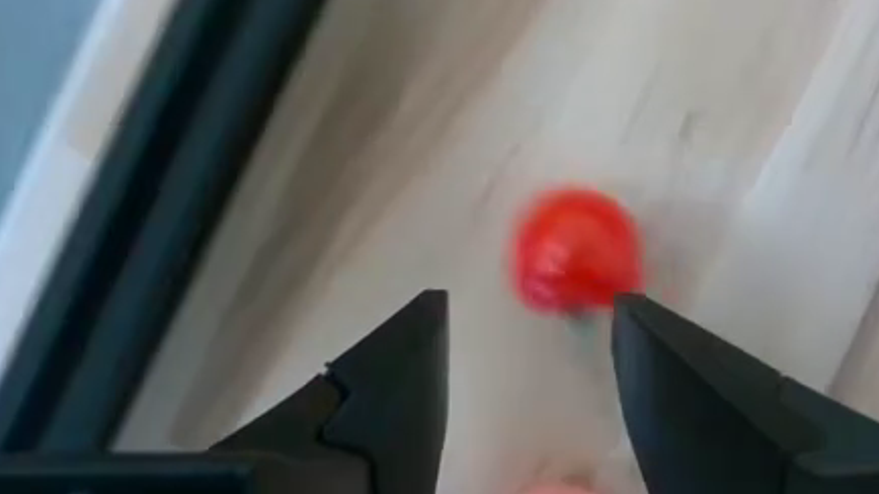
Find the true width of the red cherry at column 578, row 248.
Approximately 0.9 inches.
